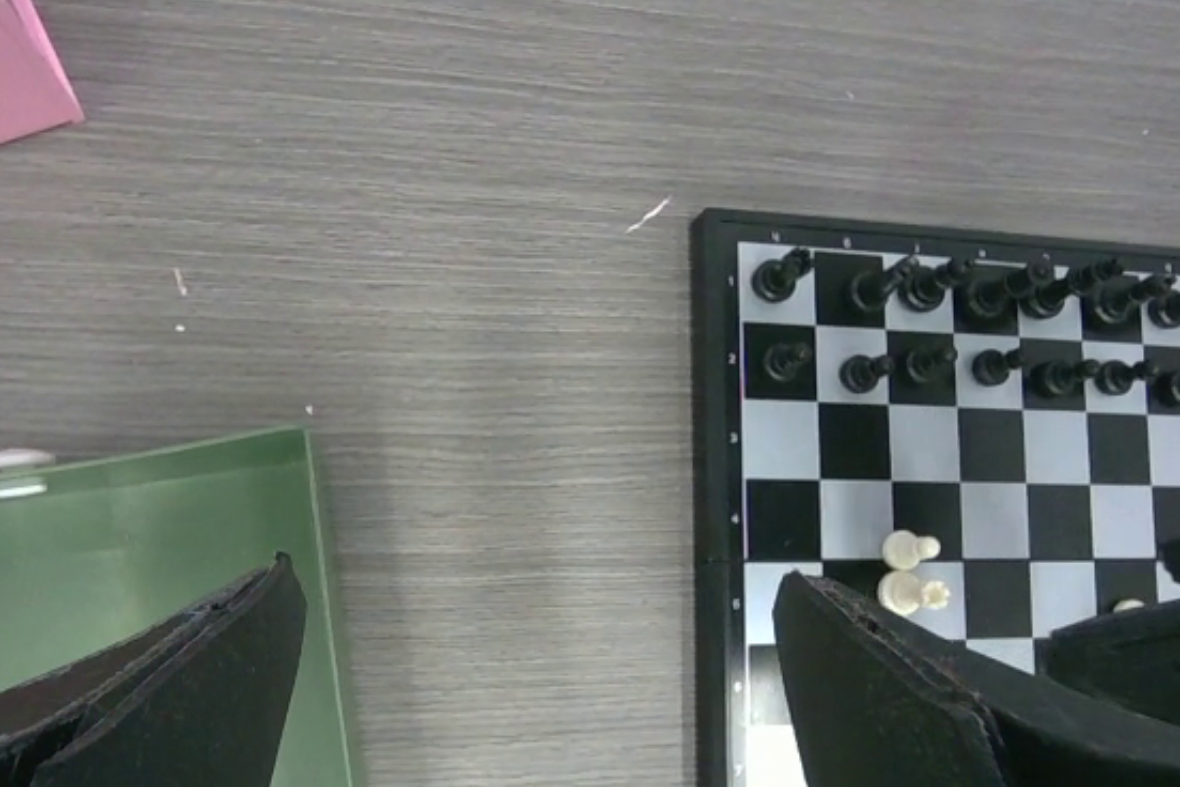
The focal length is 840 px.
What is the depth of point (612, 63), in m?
0.35
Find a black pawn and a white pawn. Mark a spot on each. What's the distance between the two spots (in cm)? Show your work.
Black pawn: pixel (777, 279), depth ≈ 32.5 cm
White pawn: pixel (905, 550), depth ≈ 33.1 cm
Offset across the image ≈ 11.8 cm
Depth offset = 33.1 - 32.5 = 0.6 cm
Distance = √(offset across the image² + depth offset²) = √(11.8² + 0.6²) = 11.8 cm
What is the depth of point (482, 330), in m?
0.33
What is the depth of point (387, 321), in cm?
32.5
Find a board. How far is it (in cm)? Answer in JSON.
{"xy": [1052, 499], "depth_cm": 35.3}
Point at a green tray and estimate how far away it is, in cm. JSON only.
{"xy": [20, 572], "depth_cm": 29.3}
